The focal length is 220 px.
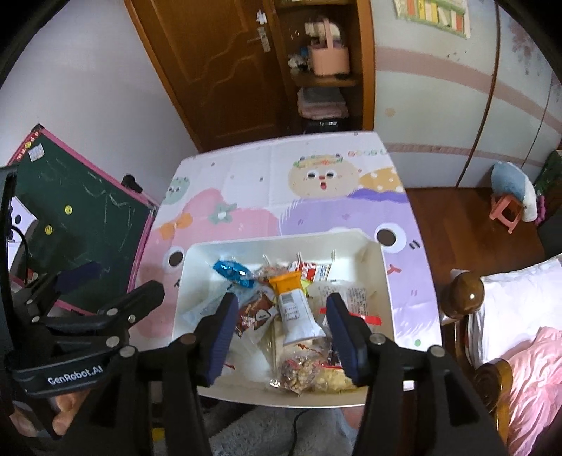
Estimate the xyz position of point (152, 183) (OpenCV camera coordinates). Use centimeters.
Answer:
(-82.4, -37.3, 115.9)

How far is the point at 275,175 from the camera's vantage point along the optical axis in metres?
0.526

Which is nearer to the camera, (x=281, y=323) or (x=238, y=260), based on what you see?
(x=281, y=323)

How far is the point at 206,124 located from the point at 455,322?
193.3 cm

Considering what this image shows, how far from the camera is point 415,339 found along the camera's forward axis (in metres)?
0.278

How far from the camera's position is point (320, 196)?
0.463 m

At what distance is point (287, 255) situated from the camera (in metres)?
0.371

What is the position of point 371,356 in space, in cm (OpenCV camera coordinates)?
(3.6, 4.6, 7.2)

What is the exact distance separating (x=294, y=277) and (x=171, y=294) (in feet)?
0.918

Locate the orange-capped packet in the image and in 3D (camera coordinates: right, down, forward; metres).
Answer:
(293,309), at (0.016, 0.090, 0.276)

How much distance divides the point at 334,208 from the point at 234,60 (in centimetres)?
136.0

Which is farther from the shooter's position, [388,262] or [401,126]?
[401,126]

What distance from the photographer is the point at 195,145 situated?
64.47 inches

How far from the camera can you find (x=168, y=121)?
4.084 ft

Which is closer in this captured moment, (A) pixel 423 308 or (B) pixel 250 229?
(A) pixel 423 308

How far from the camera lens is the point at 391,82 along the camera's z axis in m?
0.646

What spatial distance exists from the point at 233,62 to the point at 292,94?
48.8cm

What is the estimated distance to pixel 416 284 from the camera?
0.324 m
